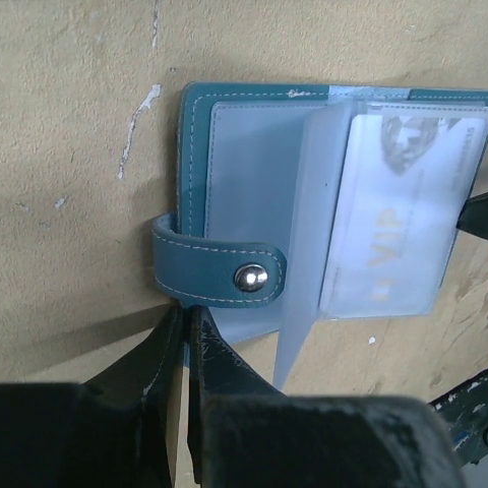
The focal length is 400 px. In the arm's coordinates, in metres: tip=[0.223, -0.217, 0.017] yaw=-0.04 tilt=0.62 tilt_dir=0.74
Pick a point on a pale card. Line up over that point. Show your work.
Pale card: at (393, 219)
Going straight down, the gripper lands at: (181, 306)
Error right in the image ≈ 0.092 m
Error up in the image ≈ 0.027 m
Image right, in the arm's axes = (cos(yaw), sin(yaw)) = (cos(-0.04), sin(-0.04)) = (0.999, -0.040)
Image up, in the arm's axes = (-sin(yaw), cos(yaw)) = (0.040, 0.999)
Move = error right * image right + error up * image up = 0.092 * (0.999, -0.040) + 0.027 * (0.040, 0.999) = (0.093, 0.023) m
New position = tip + move = (0.223, -0.217) + (0.093, 0.023) = (0.316, -0.194) m
Length of the move = sqrt(0.093^2 + 0.023^2) = 0.096 m
Lined up before the move (within 0.02 m)? 0.096 >= 0.02, so no
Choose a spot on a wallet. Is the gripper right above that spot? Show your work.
Wallet: at (226, 269)
Going straight down, the gripper lands at: (181, 306)
Error right in the image ≈ 0.002 m
Error up in the image ≈ 0.029 m
Image right, in the arm's axes = (cos(yaw), sin(yaw)) = (cos(-0.04), sin(-0.04)) = (0.999, -0.040)
Image up, in the arm's axes = (-sin(yaw), cos(yaw)) = (0.040, 0.999)
Move = error right * image right + error up * image up = 0.002 * (0.999, -0.040) + 0.029 * (0.040, 0.999) = (0.003, 0.029) m
New position = tip + move = (0.223, -0.217) + (0.003, 0.029) = (0.226, -0.188) m
Length of the move = sqrt(0.003^2 + 0.029^2) = 0.029 m
Lined up (within 0.02 m)? 0.029 >= 0.02, so no
